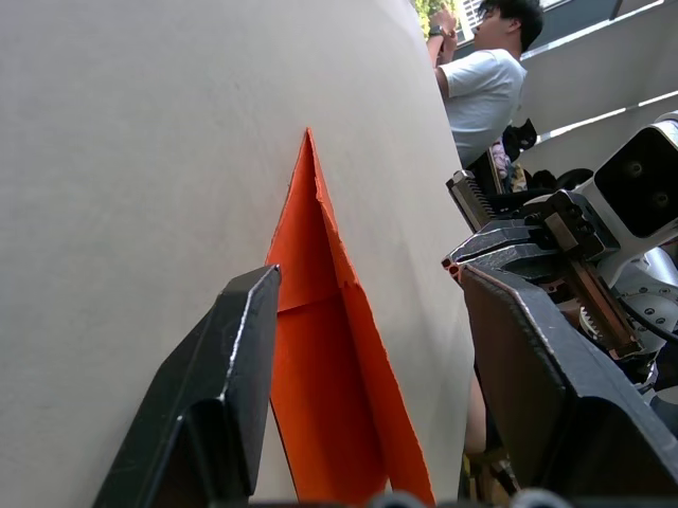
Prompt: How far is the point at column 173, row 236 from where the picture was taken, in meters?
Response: Roughly 0.105 m.

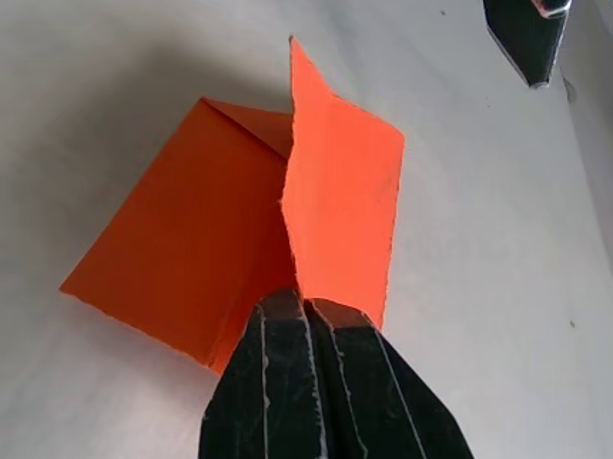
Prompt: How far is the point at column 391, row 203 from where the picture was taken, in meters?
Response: Roughly 0.173 m.

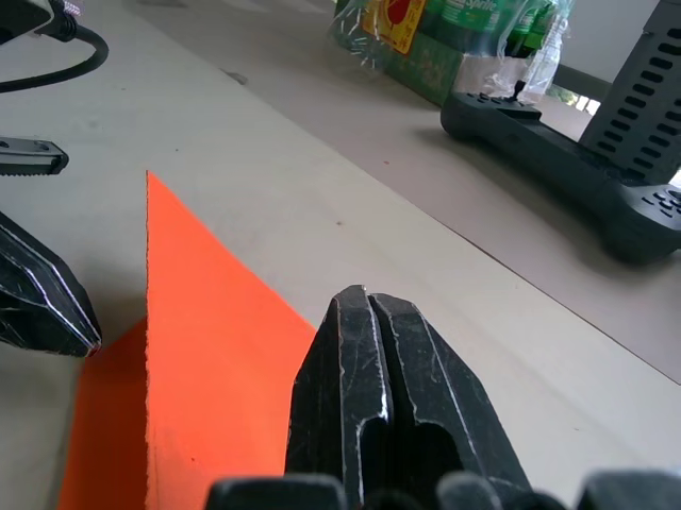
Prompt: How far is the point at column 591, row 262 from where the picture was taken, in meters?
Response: Roughly 0.259 m.

